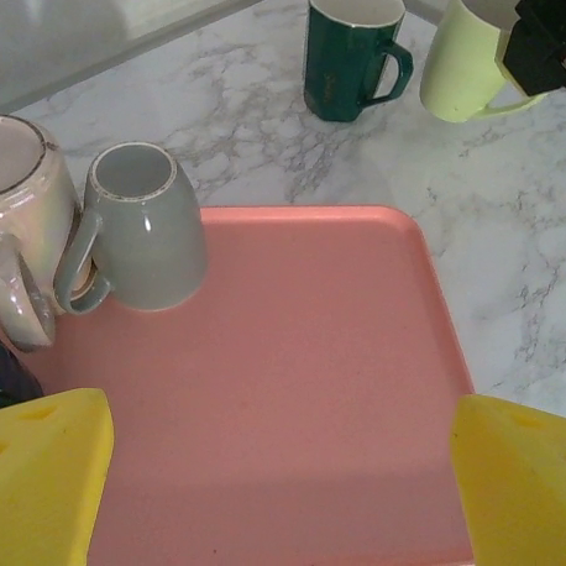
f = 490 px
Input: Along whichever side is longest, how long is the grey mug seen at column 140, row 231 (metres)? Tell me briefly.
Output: 0.116 m or so.
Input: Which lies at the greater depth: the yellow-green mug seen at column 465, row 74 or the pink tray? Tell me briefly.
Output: The farther one is the yellow-green mug.
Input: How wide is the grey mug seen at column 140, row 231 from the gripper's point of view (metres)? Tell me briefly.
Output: That'd be about 0.076 m.
